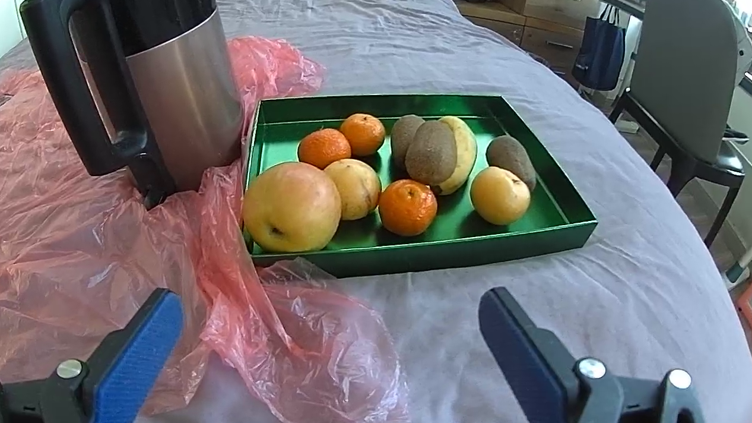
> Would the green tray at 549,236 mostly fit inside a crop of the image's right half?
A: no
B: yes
B
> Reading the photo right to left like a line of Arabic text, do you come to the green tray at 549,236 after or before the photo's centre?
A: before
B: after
A
